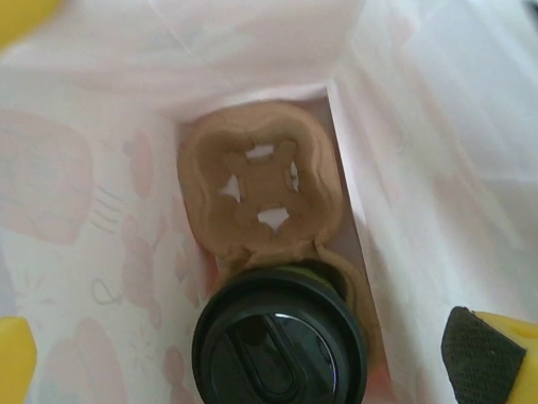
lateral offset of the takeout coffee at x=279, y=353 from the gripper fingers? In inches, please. Right by 0.8 inches.
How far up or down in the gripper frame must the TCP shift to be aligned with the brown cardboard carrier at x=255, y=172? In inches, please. Down by 2.4 inches.
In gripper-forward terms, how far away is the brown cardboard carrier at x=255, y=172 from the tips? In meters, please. 0.216 meters.
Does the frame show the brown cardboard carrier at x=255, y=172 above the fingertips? Yes.
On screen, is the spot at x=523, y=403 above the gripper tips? No.
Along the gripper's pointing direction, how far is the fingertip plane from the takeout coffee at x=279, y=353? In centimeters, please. 7.5 centimeters.
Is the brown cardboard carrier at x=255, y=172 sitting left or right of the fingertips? Right.
